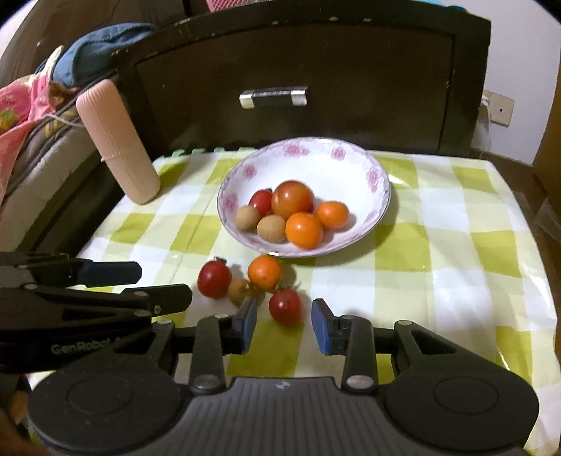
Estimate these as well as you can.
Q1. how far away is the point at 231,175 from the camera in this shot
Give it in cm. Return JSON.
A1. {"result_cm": 29.7}

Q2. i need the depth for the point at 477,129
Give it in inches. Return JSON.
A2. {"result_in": 21.9}

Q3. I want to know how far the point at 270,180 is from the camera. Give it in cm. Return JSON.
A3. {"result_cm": 31.5}

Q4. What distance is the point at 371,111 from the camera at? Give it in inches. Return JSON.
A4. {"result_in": 11.6}

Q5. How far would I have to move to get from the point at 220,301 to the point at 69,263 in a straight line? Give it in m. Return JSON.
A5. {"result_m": 0.140}

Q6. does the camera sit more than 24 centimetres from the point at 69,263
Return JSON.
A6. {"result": false}

